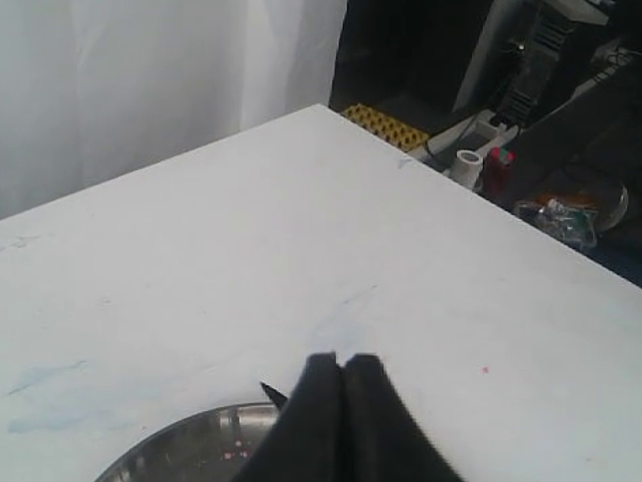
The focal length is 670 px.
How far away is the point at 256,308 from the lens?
22.25 inches

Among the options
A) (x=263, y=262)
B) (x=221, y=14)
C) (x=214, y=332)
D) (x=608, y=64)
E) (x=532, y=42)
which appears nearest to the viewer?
(x=214, y=332)

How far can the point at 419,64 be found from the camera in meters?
2.414

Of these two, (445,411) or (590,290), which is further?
(590,290)

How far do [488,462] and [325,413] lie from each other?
43.4 cm

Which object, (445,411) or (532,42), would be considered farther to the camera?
(532,42)

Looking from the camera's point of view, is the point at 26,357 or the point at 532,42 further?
the point at 532,42

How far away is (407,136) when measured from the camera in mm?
2304

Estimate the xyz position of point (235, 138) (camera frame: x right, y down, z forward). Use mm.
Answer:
(-100, -120, 784)

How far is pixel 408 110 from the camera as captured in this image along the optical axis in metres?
2.478

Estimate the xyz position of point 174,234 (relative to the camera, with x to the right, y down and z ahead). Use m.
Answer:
(-0.135, -0.006, 0.621)

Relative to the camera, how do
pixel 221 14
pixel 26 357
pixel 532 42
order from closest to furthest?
pixel 26 357 < pixel 221 14 < pixel 532 42

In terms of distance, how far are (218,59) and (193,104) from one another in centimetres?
5.9

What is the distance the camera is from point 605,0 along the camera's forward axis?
2247 millimetres

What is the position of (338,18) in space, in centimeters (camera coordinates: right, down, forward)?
(2.2, -28.7, 86.0)

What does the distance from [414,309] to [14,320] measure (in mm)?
325

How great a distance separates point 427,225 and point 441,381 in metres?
0.218

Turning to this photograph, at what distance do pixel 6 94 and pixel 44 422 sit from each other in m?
0.309

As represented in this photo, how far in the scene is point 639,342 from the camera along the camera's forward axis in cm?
62.8

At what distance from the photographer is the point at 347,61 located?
255.3 cm

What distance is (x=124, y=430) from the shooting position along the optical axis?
45.2cm

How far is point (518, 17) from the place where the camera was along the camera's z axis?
2284 millimetres

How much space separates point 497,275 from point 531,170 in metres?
1.766
